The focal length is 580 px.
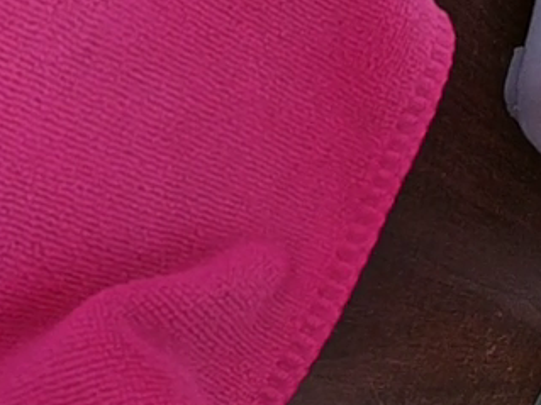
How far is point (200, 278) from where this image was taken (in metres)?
0.098

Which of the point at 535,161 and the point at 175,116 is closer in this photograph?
the point at 175,116

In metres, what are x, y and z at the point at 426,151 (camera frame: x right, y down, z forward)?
(0.041, -0.013, 0.147)

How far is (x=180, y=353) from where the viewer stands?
0.311 feet

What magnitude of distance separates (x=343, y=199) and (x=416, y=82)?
2.7 cm

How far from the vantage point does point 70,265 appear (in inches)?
3.47

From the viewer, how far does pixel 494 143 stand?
0.166 meters

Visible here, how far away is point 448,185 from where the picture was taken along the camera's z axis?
0.155 metres

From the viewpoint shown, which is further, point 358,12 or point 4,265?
point 358,12

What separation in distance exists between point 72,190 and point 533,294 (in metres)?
0.175

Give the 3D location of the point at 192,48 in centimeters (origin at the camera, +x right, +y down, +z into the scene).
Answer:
(-1.3, -2.6, 9.5)

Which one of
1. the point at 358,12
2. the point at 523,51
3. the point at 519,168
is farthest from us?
the point at 519,168

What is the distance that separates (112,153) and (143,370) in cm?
3.5

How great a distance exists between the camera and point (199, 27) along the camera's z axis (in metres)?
0.095

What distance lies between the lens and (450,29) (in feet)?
0.365

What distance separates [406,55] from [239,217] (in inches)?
1.77

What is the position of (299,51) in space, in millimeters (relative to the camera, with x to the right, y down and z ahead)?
(6, -28, 104)

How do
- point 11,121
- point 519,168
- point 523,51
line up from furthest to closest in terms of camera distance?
1. point 519,168
2. point 523,51
3. point 11,121

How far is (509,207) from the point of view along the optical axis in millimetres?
177

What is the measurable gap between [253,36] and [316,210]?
3.5 centimetres

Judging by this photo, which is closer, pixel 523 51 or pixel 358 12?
pixel 358 12

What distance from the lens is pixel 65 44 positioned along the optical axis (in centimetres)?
8.3

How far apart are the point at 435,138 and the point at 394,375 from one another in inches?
2.61
